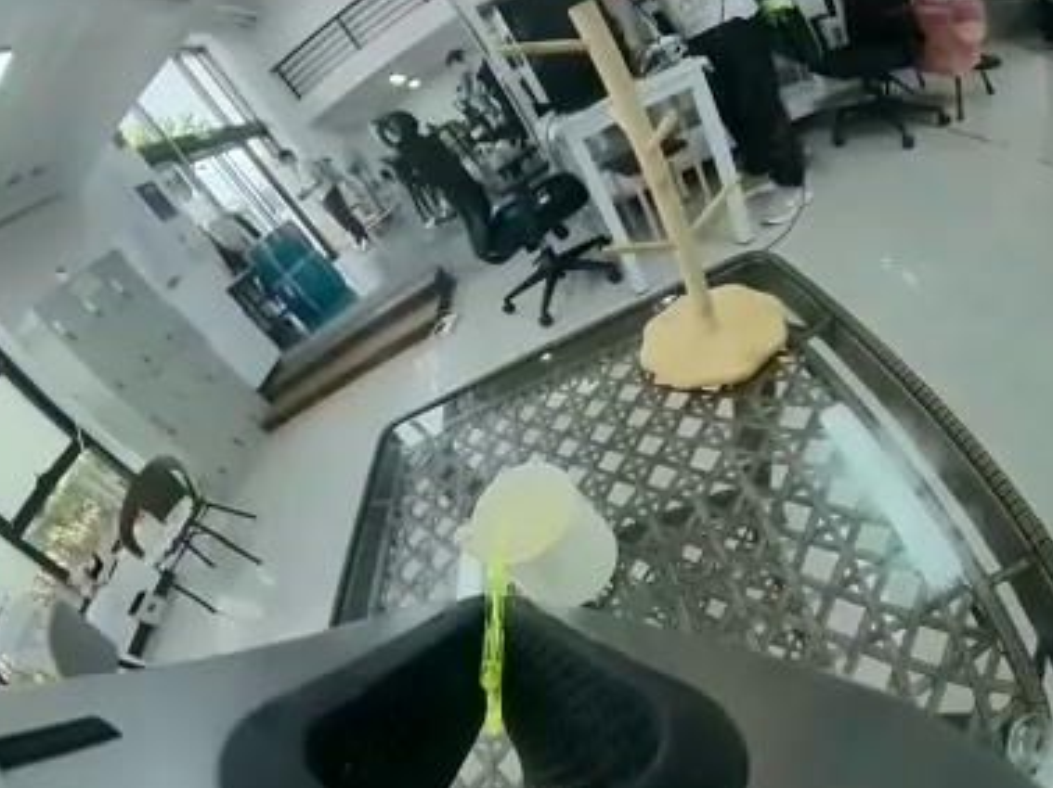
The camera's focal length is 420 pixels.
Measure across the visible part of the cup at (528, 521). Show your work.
True size ~ 11.2 cm
Edge pixels: (484, 490), (609, 579)
Apparent size = sqrt((609 - 484)**2 + (579 - 490)**2) = 153 px
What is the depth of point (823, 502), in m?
0.259
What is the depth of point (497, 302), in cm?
232.0
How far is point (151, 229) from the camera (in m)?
2.961
